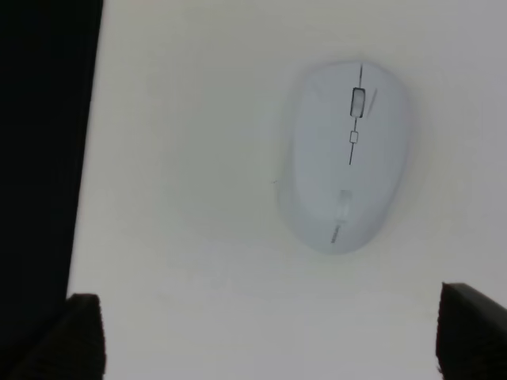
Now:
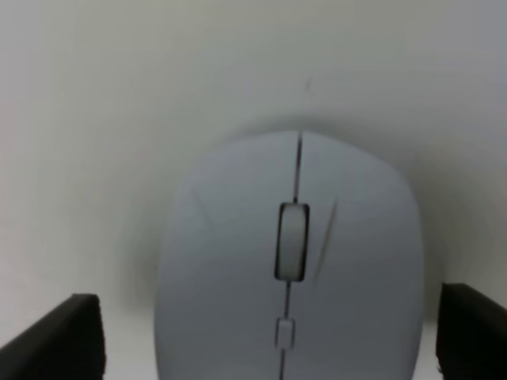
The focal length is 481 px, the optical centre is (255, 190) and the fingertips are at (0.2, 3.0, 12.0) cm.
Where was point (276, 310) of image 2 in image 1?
[350, 127]
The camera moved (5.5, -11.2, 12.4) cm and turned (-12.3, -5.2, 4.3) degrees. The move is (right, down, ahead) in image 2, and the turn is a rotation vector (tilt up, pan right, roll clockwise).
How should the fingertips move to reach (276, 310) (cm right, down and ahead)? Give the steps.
Match in image 1: (350, 127)
Lens distortion: small
Corrected for the turn = (350, 127) rotated by (12.3, 5.2, -4.3) degrees = (394, 5)
Shift in y = 5 - 310 = -305 px
Pixels from centre = 5 - 190 = -185 px
Depth = (focal length * move down - pixels from centre * move ahead) / shift = (481 * (-11.2) - (-185) * 12.4) / (-305) = (-5387.2 - (-2294)) / (-305) = -3093.2 / (-305) = 10.1 cm
Right of the camera = (x - centre x) * depth / focal length = (276 - 255) * 10.1 / 481 = 0.4 cm
Down from the camera = (y - centre y) * depth / focal length = (310 - 190) * 10.1 / 481 = 2.5 cm
From the fingertips = (right, down, depth) - fingertips = (0.4, 2.5, 10.1) - (0.2, 3.0, 12.0) = (0.2, -0.5, -1.9) cm
Between the fingers? maybe
